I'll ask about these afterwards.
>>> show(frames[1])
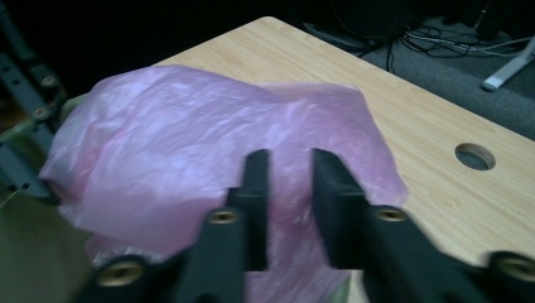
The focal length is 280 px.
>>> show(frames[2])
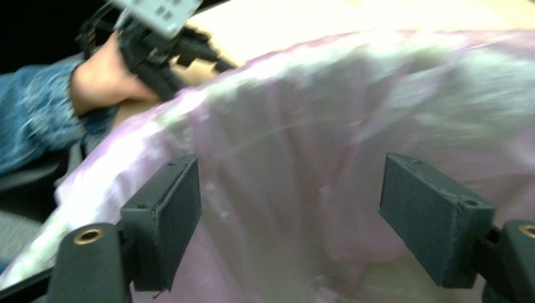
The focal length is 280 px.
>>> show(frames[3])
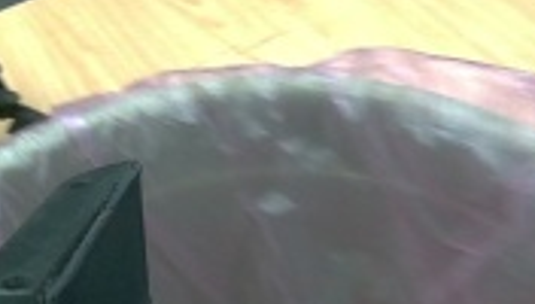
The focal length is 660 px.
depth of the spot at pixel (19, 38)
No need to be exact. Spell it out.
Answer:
fifty-two centimetres
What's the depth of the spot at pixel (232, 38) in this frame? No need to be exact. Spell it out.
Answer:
fifty centimetres
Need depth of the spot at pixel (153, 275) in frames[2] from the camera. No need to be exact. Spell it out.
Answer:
seven centimetres
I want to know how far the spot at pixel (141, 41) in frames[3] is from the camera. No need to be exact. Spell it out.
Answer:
fifty centimetres
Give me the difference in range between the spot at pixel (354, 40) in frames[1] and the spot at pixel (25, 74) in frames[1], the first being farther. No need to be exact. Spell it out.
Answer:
one hundred fifty-two centimetres
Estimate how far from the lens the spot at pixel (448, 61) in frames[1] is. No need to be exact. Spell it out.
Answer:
one hundred sixty-one centimetres
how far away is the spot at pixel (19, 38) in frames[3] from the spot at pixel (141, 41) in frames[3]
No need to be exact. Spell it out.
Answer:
ten centimetres
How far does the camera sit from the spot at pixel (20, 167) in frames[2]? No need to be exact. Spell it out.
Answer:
thirty-three centimetres
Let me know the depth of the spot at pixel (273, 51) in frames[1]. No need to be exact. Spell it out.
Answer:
fifty-eight centimetres
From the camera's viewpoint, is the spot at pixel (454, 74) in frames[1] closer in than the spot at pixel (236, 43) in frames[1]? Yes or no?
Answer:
no
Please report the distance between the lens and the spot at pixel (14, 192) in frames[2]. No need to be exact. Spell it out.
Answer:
thirty-two centimetres
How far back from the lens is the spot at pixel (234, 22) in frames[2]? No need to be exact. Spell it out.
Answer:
forty-three centimetres
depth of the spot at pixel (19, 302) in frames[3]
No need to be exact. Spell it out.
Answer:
seven centimetres
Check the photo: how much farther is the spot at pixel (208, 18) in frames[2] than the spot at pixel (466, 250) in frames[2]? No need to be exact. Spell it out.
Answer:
thirty-eight centimetres
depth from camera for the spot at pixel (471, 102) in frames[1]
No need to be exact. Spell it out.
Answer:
one hundred thirty-seven centimetres
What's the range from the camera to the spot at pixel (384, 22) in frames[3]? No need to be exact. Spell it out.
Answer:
fifty centimetres
